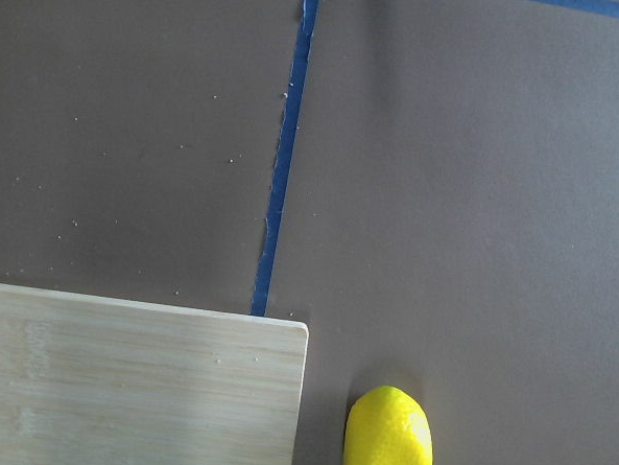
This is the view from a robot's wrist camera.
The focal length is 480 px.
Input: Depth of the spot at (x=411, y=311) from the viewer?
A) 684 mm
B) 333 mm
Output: B
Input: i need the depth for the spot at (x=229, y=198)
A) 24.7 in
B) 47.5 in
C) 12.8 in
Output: C
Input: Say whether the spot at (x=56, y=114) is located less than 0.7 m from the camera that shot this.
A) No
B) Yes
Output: B
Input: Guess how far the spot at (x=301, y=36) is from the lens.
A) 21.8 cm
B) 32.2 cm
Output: B
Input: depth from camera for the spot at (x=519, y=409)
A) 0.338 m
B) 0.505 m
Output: A
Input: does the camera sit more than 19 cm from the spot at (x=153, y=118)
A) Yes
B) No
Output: A
